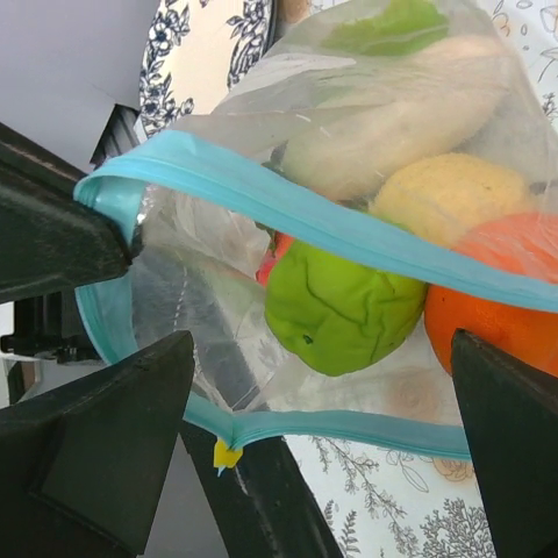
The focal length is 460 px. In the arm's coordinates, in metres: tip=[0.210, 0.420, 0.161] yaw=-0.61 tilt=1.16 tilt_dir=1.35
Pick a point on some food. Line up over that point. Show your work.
Food: at (342, 314)
Spot straight below the gripper: (387, 343)
Gap right in the image ≈ -0.010 m
Gap up in the image ≈ 0.010 m
Image right, in the arm's axes = (cos(yaw), sin(yaw)) = (cos(-0.61), sin(-0.61)) = (0.820, -0.573)
Image up, in the arm's axes = (-sin(yaw), cos(yaw)) = (0.573, 0.820)
Move = gap right · image right + gap up · image up = -0.010 · (0.820, -0.573) + 0.010 · (0.573, 0.820) = (-0.002, 0.014) m
Goal = tip + move = (0.210, 0.420) + (-0.002, 0.014) = (0.208, 0.434) m
Distance to move = √((-0.002)² + 0.014²) = 0.014 m
Lined up before the move (within 0.02 m)? 0.014 < 0.02, so yes
